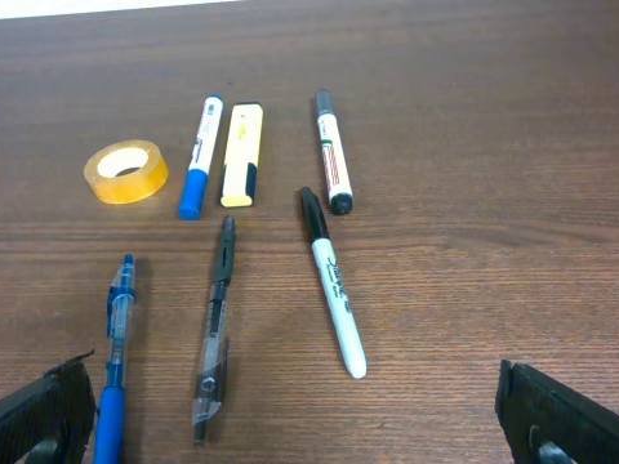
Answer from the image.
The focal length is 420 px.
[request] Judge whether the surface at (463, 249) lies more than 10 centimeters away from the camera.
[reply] Yes.
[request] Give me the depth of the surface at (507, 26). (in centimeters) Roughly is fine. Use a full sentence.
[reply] From where the picture was taken, the surface at (507, 26) is about 46 centimeters away.
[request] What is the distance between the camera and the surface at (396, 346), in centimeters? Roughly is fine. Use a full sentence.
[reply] The surface at (396, 346) appears at a camera distance of 23 centimeters.
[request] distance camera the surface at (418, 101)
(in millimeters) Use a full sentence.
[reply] The surface at (418, 101) is at a depth of 373 millimeters.
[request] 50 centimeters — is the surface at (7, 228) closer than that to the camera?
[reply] Yes.
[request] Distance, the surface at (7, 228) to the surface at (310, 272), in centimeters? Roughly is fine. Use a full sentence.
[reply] The 3D distance between the surface at (7, 228) and the surface at (310, 272) comes to 23 centimeters.
